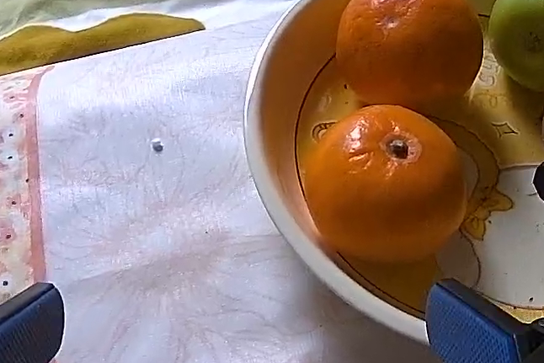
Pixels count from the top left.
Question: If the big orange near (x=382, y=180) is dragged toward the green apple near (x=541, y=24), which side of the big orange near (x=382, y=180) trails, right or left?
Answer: left

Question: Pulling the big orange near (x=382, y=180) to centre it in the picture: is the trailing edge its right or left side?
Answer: right

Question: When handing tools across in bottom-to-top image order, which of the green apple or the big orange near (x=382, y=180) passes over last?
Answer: the green apple

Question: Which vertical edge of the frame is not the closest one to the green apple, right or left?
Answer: left

